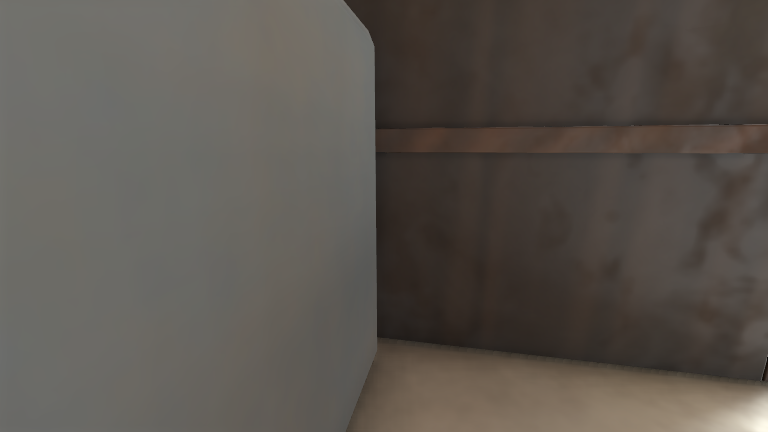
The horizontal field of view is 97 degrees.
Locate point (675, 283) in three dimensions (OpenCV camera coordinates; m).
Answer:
(0.230, 0.053, 0.272)

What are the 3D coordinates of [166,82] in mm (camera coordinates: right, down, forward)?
(-46, -28, 73)

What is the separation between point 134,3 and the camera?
0.213 feet

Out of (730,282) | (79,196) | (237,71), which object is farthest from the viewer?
(730,282)

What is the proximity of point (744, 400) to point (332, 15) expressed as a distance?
0.385 m

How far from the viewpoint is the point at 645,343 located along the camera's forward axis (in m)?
0.286

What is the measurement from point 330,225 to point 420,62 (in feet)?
0.573

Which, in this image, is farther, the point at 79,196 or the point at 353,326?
the point at 353,326

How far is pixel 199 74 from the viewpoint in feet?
0.268

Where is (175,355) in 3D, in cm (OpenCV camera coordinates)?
(-4.7, 3.2, 7.8)

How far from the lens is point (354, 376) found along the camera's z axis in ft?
0.745

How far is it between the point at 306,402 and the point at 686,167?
0.301 meters

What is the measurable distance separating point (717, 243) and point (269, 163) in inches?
12.87

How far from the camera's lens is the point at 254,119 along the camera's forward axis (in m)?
0.104

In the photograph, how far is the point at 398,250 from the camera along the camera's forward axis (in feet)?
1.031

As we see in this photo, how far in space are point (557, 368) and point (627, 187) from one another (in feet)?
0.522

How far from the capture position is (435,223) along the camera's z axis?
0.990 feet

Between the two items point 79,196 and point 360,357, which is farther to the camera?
point 360,357

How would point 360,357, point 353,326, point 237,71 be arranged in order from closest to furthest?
point 237,71 < point 353,326 < point 360,357

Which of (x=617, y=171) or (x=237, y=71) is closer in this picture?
(x=237, y=71)

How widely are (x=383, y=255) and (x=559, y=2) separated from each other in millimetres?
240

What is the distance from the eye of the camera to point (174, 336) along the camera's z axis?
0.254ft

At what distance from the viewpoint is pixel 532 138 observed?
0.268 meters
